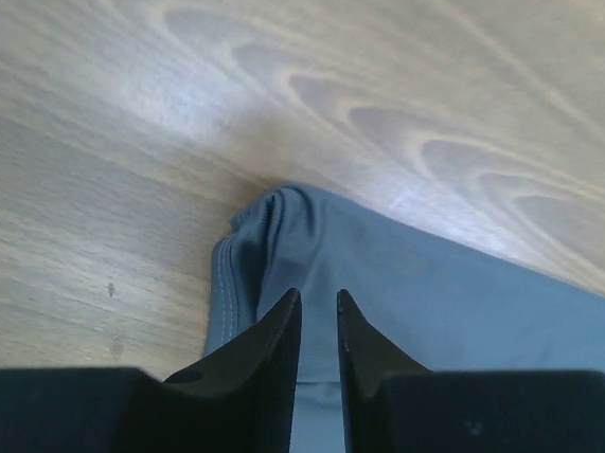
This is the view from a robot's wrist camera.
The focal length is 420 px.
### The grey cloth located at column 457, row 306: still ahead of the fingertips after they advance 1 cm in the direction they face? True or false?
True

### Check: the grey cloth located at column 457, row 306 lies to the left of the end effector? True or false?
False

